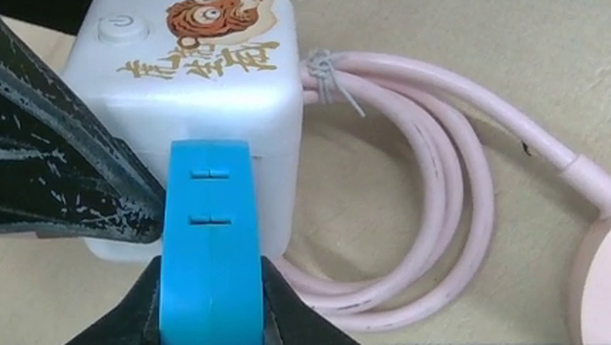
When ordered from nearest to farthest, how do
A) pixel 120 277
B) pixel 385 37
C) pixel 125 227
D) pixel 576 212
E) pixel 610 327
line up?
1. pixel 125 227
2. pixel 610 327
3. pixel 576 212
4. pixel 385 37
5. pixel 120 277

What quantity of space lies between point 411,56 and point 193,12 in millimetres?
107

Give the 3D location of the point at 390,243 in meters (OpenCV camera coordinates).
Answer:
(0.030, 0.026, 0.237)

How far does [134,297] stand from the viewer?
0.104 meters

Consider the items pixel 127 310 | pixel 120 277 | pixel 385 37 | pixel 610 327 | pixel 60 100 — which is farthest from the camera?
pixel 120 277

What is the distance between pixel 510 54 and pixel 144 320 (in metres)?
0.177

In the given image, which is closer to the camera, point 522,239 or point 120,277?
point 522,239

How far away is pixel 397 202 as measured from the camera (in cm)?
23.7

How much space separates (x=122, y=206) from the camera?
0.448 ft

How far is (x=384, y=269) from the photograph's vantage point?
0.237 metres

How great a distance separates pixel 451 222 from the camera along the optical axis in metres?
0.226

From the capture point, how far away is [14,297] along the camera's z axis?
287mm

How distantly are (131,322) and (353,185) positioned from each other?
0.512 feet

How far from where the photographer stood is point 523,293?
22.3 centimetres

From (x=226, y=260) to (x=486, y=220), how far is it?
14.4 cm

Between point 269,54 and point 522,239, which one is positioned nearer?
point 269,54

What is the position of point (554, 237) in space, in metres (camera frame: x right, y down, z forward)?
(0.083, 0.022, 0.221)

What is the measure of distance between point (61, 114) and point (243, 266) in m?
0.049

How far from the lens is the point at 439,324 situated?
0.231 meters

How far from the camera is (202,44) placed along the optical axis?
0.144m

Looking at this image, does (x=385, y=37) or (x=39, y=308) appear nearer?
(x=385, y=37)

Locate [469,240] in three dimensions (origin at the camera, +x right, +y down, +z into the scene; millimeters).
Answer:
(56, 23, 225)

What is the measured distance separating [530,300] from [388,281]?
1.85 inches
